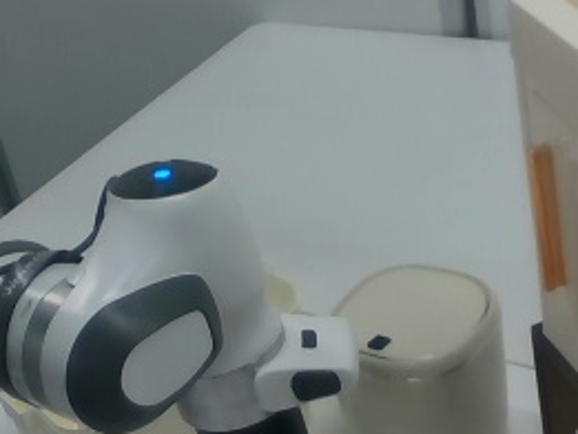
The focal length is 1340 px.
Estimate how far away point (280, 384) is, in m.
0.88
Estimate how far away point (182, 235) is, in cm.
81.8
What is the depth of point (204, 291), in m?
0.83
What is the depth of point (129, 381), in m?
0.79
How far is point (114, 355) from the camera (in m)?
0.78
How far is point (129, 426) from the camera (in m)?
0.82
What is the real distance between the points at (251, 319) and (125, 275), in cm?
10.5
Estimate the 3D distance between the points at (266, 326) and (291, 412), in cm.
7.6
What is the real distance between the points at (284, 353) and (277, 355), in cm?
0.5
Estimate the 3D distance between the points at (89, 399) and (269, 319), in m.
0.15
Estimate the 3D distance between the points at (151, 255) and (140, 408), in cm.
9.2
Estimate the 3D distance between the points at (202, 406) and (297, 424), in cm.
8.0
